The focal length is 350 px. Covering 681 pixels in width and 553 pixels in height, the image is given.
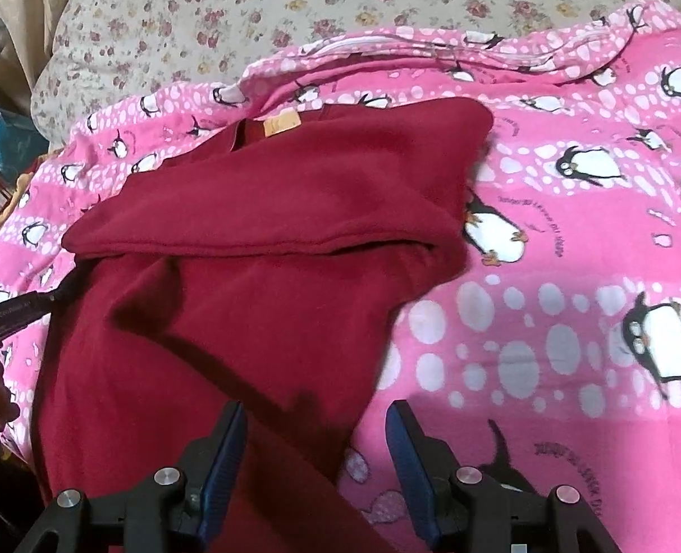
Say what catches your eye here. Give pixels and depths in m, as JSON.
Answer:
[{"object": "garment", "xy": [263, 238], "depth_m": 0.197}]

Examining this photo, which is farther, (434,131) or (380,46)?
(380,46)

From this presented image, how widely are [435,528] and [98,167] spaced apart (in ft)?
2.295

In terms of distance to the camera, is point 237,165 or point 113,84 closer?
point 237,165

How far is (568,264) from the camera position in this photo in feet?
0.490

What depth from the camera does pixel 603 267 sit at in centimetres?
14.0

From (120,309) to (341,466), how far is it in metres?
0.154

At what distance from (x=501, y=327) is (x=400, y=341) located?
0.047 metres

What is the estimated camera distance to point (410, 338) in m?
0.150

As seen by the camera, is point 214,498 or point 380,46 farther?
point 380,46

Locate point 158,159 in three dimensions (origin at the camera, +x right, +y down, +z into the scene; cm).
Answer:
(-28.3, -19.6, 47.8)

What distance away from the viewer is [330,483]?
0.114 metres

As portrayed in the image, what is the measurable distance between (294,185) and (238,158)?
87 millimetres

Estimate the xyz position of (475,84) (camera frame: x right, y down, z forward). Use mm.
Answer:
(149, -213, 317)

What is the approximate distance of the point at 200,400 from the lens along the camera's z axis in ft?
0.459

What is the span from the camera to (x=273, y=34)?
1.288 ft

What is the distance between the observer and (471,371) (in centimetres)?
13.5

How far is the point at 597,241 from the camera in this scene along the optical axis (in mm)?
151
